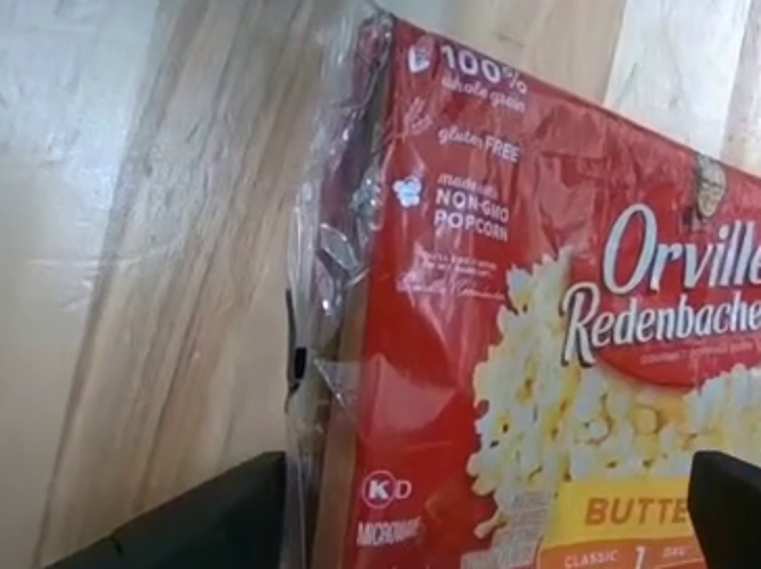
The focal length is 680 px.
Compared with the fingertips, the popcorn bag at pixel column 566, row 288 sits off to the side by 12 millimetres right.
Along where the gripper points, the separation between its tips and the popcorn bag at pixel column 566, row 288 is 13 millimetres.
